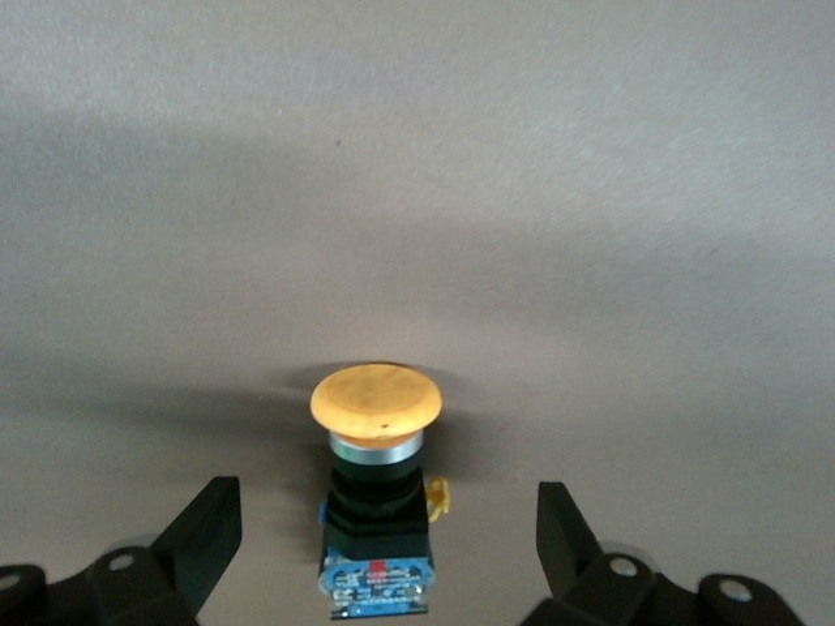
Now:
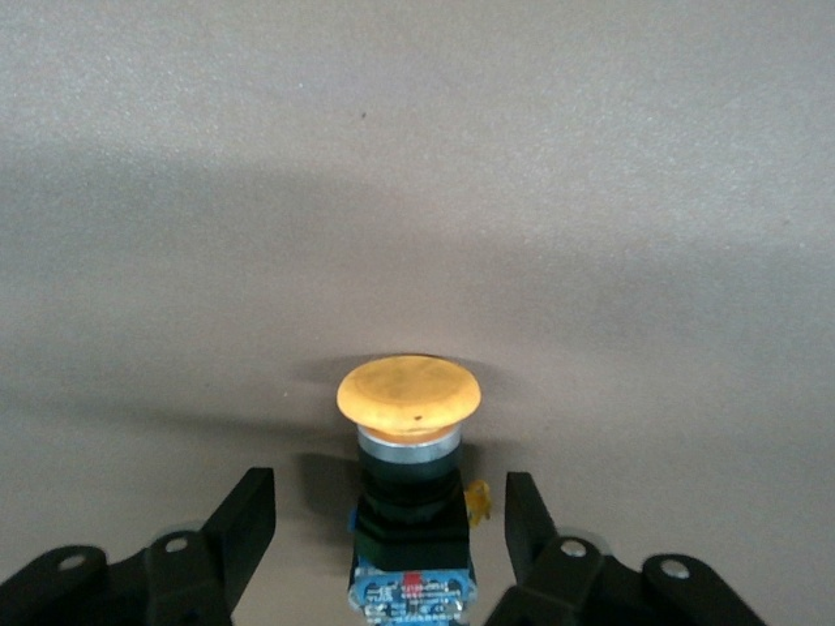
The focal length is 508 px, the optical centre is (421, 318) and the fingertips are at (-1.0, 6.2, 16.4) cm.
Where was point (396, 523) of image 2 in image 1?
[363, 517]
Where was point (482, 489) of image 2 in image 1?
[440, 485]
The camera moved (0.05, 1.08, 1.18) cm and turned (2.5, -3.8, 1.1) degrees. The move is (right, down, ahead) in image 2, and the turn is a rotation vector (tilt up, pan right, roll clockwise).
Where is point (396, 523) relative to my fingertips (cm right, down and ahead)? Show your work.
Same point in image 1: (363, 517)
Lens distortion: small
With the camera's turn undone = (363, 517) rotated by (-2.5, 3.8, -1.1) degrees = (400, 543)
Parallax in y = 543 - 523 = 20 px
Pixels from centre = 543 - 318 = 225 px
Depth = (focal length * move down - pixels from centre * move ahead) / parallax = (508 * 1.08 - 225 * 1.18) / 20 = (548.64 - 265.5) / 20 = 283.14 / 20 = 14.2 cm
Right of the camera = (x - centre x) * depth / focal length = (396 - 421) * 14.2 / 508 = -0.7 cm
Down from the camera = (y - centre y) * depth / focal length = (523 - 318) * 14.2 / 508 = 5.7 cm
From the fingertips = (right, down, depth) - fingertips = (-0.7, 5.7, 14.2) - (-1.0, 6.2, 16.4) = (0.3, -0.5, -2.2) cm
Between the fingers? yes
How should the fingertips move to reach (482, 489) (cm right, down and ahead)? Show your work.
Same point in image 1: (440, 485)
Lens distortion: small
With the camera's turn undone = (440, 485) rotated by (-2.5, 3.8, -1.1) degrees = (478, 510)
Parallax in y = 510 - 489 = 21 px
Pixels from centre = 510 - 318 = 192 px
Depth = (focal length * move down - pixels from centre * move ahead) / parallax = (508 * 1.08 - 192 * 1.18) / 21 = (548.64 - 226.56) / 21 = 322.08 / 21 = 15.3 cm
Right of the camera = (x - centre x) * depth / focal length = (482 - 421) * 15.3 / 508 = 1.8 cm
Down from the camera = (y - centre y) * depth / focal length = (489 - 318) * 15.3 / 508 = 5.2 cm
From the fingertips = (right, down, depth) - fingertips = (1.8, 5.2, 15.3) - (-1.0, 6.2, 16.4) = (2.8, -1.0, -1.1) cm
Between the fingers? maybe
